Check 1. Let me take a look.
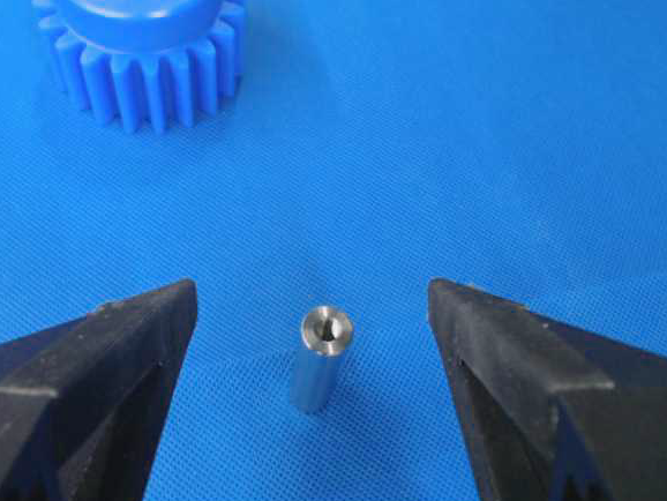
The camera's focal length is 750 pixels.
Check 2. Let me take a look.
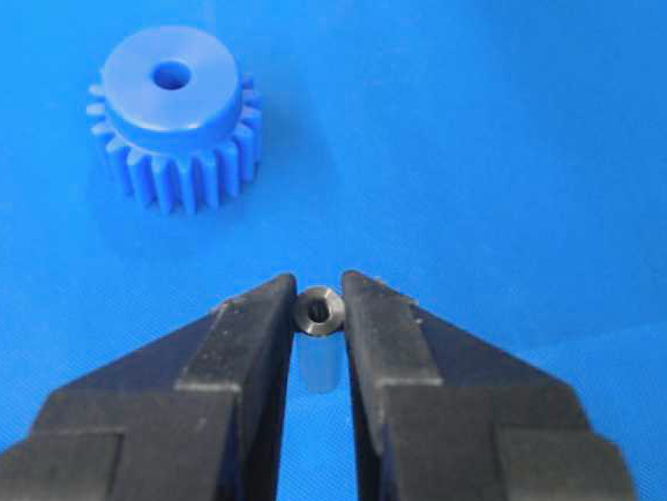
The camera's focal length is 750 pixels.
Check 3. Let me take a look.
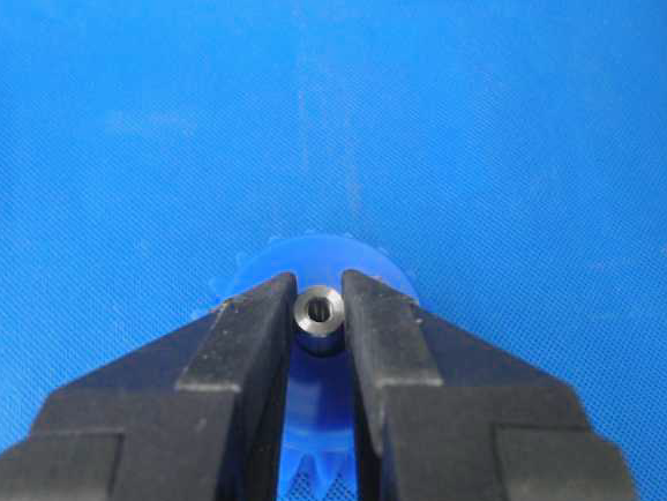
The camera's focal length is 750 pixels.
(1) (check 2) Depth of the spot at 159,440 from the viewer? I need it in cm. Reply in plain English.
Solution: The depth is 7.6 cm.
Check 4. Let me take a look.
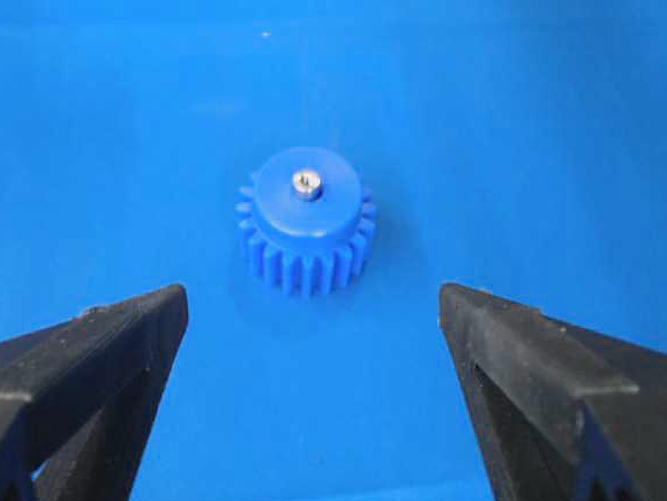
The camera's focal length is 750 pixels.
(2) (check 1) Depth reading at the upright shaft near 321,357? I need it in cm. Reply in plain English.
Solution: Maybe 17.2 cm.
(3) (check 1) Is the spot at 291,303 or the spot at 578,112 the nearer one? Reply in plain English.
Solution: It looks like the spot at 291,303 is nearer.
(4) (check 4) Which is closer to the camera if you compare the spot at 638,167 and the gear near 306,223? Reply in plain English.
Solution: The gear near 306,223 sits closer.
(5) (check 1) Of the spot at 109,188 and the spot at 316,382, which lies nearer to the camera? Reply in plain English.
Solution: Should be the spot at 316,382.
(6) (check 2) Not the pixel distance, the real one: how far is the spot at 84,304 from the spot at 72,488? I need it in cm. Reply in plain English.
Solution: I'd say 22.2 cm.
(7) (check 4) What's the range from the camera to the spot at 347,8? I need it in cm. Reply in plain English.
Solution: Close to 47.0 cm.
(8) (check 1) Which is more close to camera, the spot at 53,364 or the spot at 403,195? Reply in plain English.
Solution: I'd say the spot at 53,364.
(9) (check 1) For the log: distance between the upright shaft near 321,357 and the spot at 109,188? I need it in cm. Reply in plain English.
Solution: Best guess: 10.9 cm.
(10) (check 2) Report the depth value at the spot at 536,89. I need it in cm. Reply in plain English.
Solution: About 35.1 cm from the camera.
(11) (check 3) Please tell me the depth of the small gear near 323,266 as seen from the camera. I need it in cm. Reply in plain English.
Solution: It's roughly 18.0 cm from the lens.
